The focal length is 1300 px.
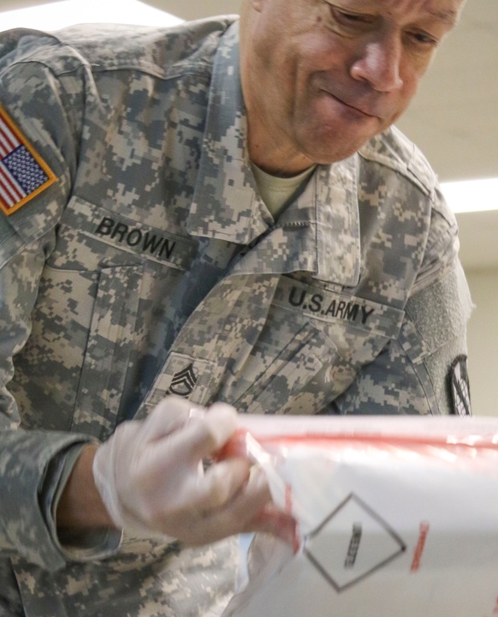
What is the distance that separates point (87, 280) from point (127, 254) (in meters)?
0.05

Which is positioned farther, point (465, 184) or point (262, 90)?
point (465, 184)

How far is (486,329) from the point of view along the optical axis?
10.7m

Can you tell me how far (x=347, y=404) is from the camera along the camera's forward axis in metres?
1.41

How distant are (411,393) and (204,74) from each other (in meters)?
0.39

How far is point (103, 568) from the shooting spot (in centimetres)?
127

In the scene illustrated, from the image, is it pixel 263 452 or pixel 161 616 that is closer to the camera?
pixel 263 452

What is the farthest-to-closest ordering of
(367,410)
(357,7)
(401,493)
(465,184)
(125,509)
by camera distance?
(465,184), (367,410), (357,7), (125,509), (401,493)

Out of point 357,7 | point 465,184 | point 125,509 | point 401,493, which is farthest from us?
point 465,184

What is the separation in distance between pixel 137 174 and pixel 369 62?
25 cm

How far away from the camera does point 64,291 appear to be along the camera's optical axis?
3.95 ft

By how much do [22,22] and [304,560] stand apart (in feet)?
16.5

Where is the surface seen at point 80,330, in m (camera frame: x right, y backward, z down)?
(-0.16, -1.22, 0.02)

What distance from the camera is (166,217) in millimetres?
1265

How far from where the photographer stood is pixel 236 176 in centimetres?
127

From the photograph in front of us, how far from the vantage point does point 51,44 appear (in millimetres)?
1237

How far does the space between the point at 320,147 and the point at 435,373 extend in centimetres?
31

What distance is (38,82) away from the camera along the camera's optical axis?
1.18 metres

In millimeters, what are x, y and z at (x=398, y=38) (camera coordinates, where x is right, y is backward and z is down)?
(133, -1159, -239)

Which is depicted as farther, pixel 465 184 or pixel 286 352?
pixel 465 184

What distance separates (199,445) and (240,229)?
1.74ft

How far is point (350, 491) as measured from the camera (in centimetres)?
70

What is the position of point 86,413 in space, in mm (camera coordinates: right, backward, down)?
(-154, -1236, 99)
